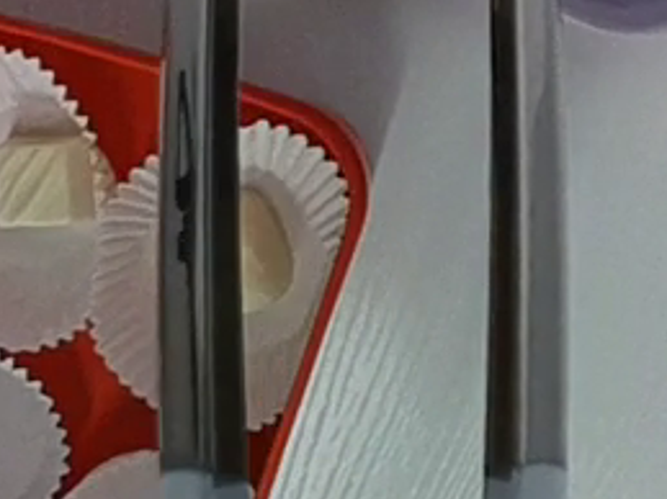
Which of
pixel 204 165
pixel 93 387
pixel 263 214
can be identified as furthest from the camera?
pixel 93 387

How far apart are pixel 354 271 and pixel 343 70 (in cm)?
5.8

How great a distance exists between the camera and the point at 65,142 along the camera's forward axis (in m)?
0.235

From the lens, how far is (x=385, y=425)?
26.3cm

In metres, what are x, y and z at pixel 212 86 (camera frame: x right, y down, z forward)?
(-0.010, -0.013, 0.070)

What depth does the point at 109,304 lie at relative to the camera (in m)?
0.236

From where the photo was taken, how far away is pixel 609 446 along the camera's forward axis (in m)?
0.261

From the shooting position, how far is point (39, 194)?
239 millimetres

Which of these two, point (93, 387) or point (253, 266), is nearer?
point (253, 266)

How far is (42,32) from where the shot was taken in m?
0.191

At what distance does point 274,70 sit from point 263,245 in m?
0.051

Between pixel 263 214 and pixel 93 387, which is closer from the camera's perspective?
pixel 263 214

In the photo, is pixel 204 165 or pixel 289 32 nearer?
pixel 204 165

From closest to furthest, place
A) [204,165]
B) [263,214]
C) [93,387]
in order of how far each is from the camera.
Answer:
1. [204,165]
2. [263,214]
3. [93,387]

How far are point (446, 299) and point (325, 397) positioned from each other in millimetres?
47

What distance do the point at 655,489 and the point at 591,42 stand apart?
141 mm

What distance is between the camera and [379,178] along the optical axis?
0.826ft

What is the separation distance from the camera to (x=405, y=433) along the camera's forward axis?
0.864 ft

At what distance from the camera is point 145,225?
233 millimetres

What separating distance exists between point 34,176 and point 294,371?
0.298 feet

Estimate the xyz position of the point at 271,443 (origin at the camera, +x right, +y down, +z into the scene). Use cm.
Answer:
(-1.7, 5.3, 23.7)

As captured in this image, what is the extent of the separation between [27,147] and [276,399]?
0.099m

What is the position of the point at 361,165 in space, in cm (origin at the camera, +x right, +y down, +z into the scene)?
(0.7, -2.2, 23.0)
